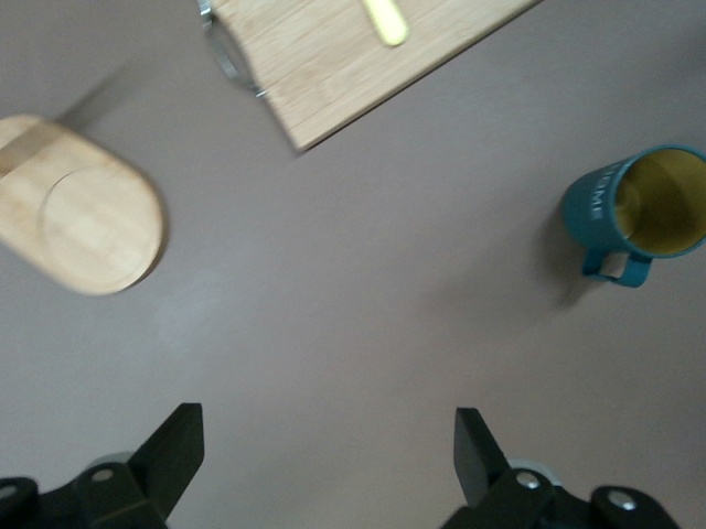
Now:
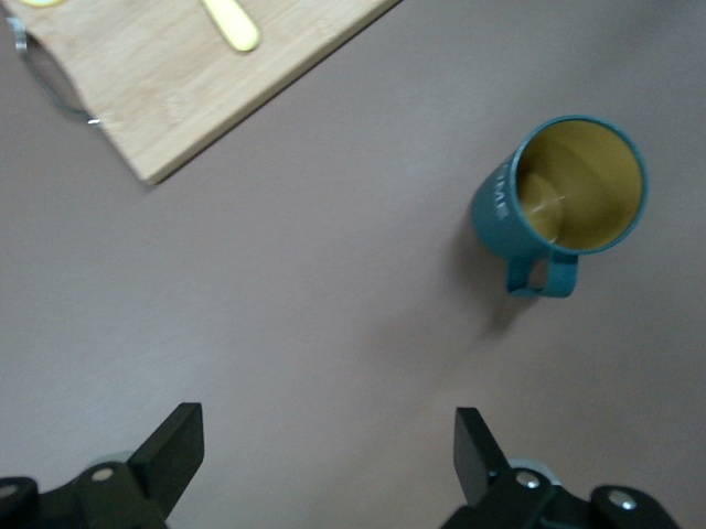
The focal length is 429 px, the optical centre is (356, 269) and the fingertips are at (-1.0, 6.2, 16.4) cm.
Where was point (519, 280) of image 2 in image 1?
[594, 266]
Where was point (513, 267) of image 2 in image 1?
[591, 255]
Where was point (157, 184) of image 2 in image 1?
[305, 151]
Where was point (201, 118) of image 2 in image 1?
[350, 100]
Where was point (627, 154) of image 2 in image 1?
out of view
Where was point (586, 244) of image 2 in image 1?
[660, 247]
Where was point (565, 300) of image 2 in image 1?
[632, 288]
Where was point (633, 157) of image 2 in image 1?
out of view
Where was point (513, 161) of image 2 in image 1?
[617, 174]
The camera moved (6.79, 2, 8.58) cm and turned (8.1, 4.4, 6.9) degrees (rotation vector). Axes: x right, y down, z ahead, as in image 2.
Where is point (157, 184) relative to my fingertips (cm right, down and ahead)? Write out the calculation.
Match in image 1: (305, 151)
Lens distortion: small
Without the rotation = (305, 151) rotated by (-8.1, -4.4, -6.9) degrees = (263, 222)
Parallax in x = 263 - 157 = 106 px
Pixels from centre = 263 - 356 = -93 px
Depth = (focal length * move right - pixels from centre * move ahead) / parallax = (429 * 6.79 - (-93) * 8.58) / 106 = (2912.91 - (-797.94)) / 106 = 3710.85 / 106 = 35.0 cm
Right of the camera ~ -16.4 cm
Down from the camera ~ -7.0 cm
From the fingertips = (right, down, depth) - fingertips = (-16.4, -7.0, 35.0) - (-1.0, 6.2, 16.4) = (-15.4, -13.2, 18.6) cm
Between the fingers? no
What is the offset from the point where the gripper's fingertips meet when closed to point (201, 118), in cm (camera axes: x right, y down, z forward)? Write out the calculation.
Match in image 1: (350, 100)
Lens distortion: small
Without the rotation = (350, 100) rotated by (-8.1, -4.4, -6.9) degrees = (302, 170)
Parallax in x = 302 - 201 = 101 px
Pixels from centre = 302 - 356 = -54 px
Depth = (focal length * move right - pixels from centre * move ahead) / parallax = (429 * 6.79 - (-54) * 8.58) / 101 = (2912.91 - (-463.32)) / 101 = 3376.23 / 101 = 33.4 cm
Right of the camera = (x - centre x) * depth / focal length = (201 - 356) * 33.4 / 429 = -12.1 cm
Down from the camera = (y - centre y) * depth / focal length = (118 - 269) * 33.4 / 429 = -11.8 cm
From the fingertips = (right, down, depth) - fingertips = (-12.1, -11.8, 33.4) - (-1.0, 6.2, 16.4) = (-11.1, -18.0, 17.0) cm
Between the fingers? no
